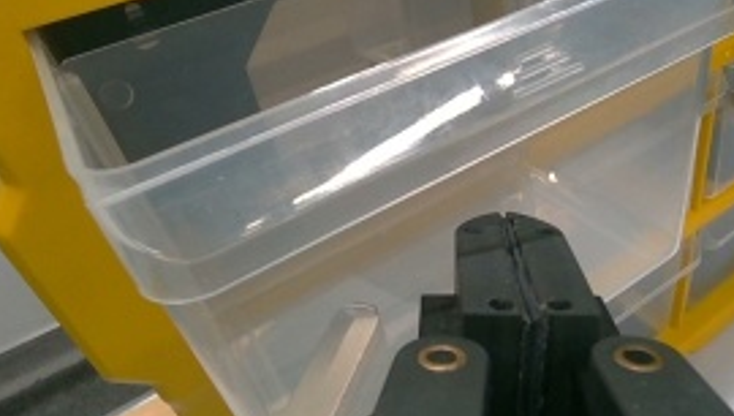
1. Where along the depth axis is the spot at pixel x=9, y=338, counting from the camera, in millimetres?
1333 millimetres.
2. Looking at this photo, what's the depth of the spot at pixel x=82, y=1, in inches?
4.7 inches.
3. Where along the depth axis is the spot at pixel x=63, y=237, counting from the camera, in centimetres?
13.5 centimetres.
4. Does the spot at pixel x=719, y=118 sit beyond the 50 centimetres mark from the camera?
No.
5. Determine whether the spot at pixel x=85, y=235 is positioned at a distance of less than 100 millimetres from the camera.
No.
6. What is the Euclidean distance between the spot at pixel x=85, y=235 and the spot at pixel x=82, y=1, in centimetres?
4.9 centimetres.
